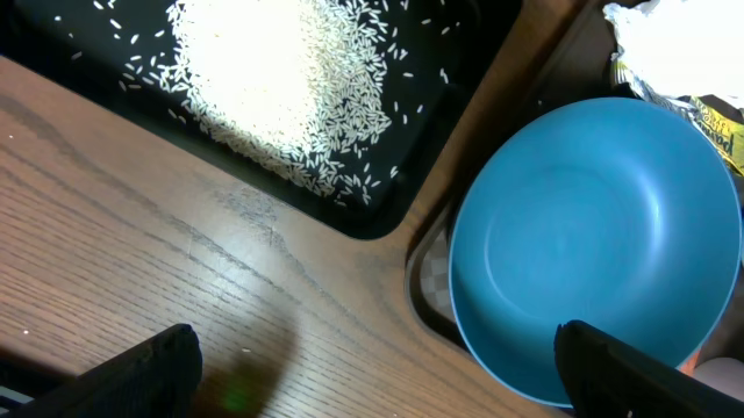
Tell me how far the end effector's fingertips are from the black tray at pixel (37,42). Answer in a sentence.

The distance from the fingertips to the black tray at pixel (37,42) is 10.7 inches.

